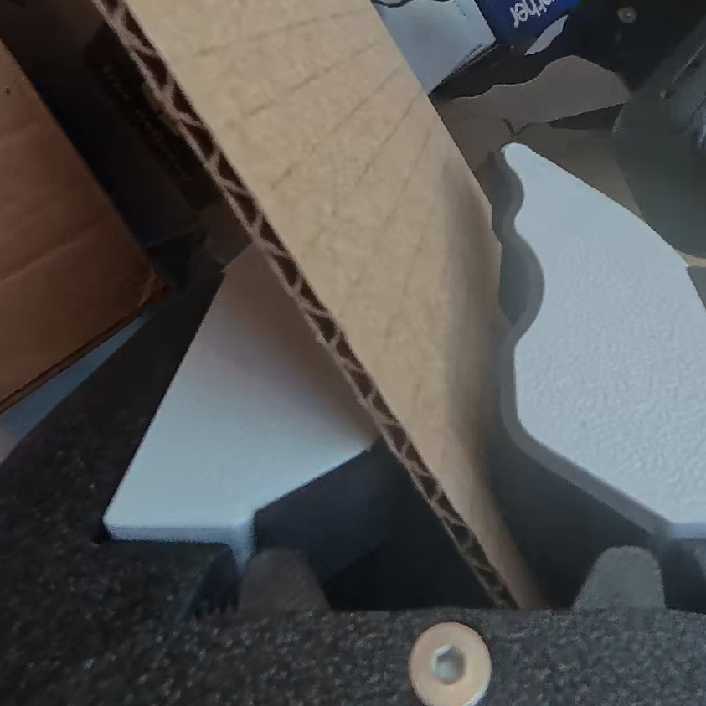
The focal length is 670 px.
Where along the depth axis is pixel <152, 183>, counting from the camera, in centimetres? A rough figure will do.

28 cm

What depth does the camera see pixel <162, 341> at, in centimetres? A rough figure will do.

9 cm

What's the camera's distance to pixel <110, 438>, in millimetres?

79 mm

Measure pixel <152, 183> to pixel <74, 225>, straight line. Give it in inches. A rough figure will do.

2 in

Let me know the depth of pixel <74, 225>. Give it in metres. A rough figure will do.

0.25 m

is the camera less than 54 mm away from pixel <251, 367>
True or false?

false

